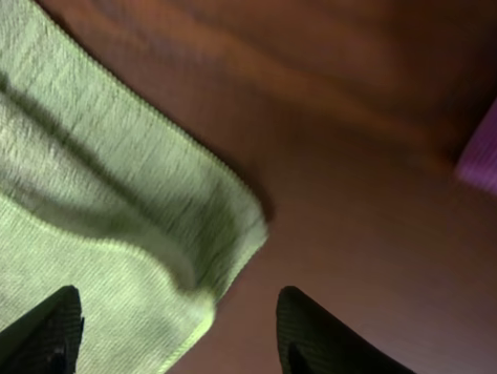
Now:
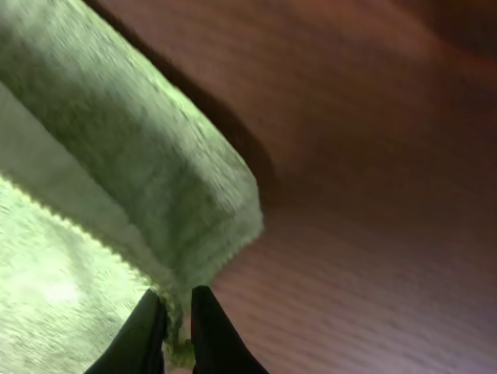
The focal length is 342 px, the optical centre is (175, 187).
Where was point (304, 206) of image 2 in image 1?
[294, 227]
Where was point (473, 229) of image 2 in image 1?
[411, 235]
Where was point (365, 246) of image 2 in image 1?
[340, 253]
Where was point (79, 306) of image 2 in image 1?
[133, 316]
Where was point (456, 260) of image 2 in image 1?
[404, 258]
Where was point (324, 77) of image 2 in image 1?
[298, 138]
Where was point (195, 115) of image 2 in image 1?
[215, 168]
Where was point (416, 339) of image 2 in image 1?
[386, 321]
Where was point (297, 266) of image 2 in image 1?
[294, 271]
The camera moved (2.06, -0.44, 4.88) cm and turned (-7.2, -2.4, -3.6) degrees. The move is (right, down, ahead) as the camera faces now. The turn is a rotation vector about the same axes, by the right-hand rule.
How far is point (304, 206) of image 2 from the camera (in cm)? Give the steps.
Same point in image 1: (294, 227)
Lens distortion: small
Corrected for the turn = (294, 227) rotated by (7.2, 2.4, 3.6) degrees = (308, 192)
Shift in y = 192 - 206 = -14 px
Pixels from centre = 192 - 187 = 5 px
Depth = (focal length * move down - pixels from centre * move ahead) / shift = (342 * (-0.44) - 5 * 4.88) / (-14) = (-150.48 - 24.4) / (-14) = -174.88 / (-14) = 12.5 cm
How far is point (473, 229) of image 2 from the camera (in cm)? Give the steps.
Same point in image 1: (411, 235)
Lens distortion: small
Corrected for the turn = (411, 235) rotated by (7.2, 2.4, 3.6) degrees = (427, 208)
Shift in x = 427 - 473 = -46 px
Pixels from centre = 427 - 175 = 252 px
Depth = (focal length * move right - pixels from centre * move ahead) / shift = (342 * 2.06 - 252 * 4.88) / (-46) = (704.52 - 1229.76) / (-46) = -525.24 / (-46) = 11.4 cm
